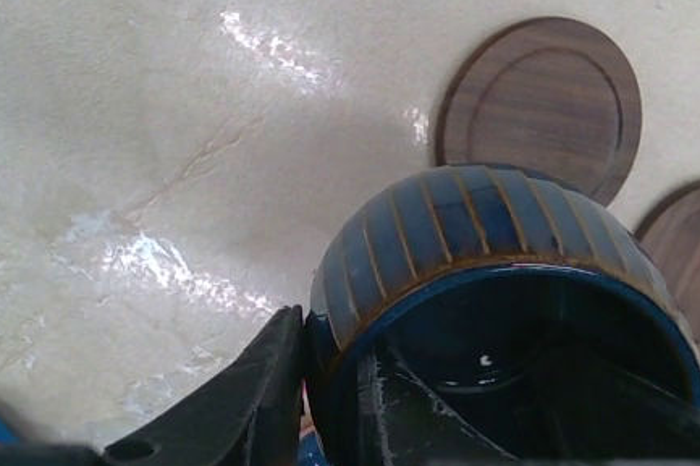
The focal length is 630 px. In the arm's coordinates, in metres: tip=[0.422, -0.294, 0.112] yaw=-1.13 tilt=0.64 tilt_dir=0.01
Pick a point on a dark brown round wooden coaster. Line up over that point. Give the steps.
Dark brown round wooden coaster: at (543, 99)
Where the gripper would land: (266, 223)
Error right in the picture: about 0.107 m
Error up in the picture: about 0.044 m
Picture right, in the arm's axes = (cos(yaw), sin(yaw)) = (cos(-1.13), sin(-1.13)) = (0.427, -0.904)
Picture up, in the arm's axes = (-sin(yaw), cos(yaw)) = (0.904, 0.427)
Move = error right * picture right + error up * picture up = 0.107 * (0.427, -0.904) + 0.044 * (0.904, 0.427) = (0.085, -0.078) m
Target = tip + move = (0.422, -0.294) + (0.085, -0.078) = (0.507, -0.372) m
Length of the move = sqrt(0.085^2 + (-0.078)^2) = 0.115 m
Lined up to begin with (within 0.02 m)? 0.115 >= 0.02, so no
